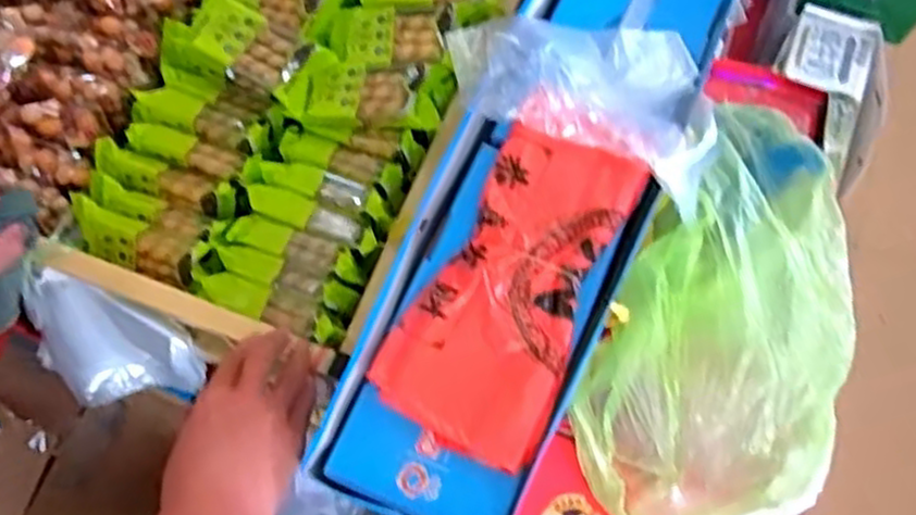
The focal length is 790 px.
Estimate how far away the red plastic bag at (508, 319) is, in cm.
54.3
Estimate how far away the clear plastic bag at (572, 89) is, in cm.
59.1
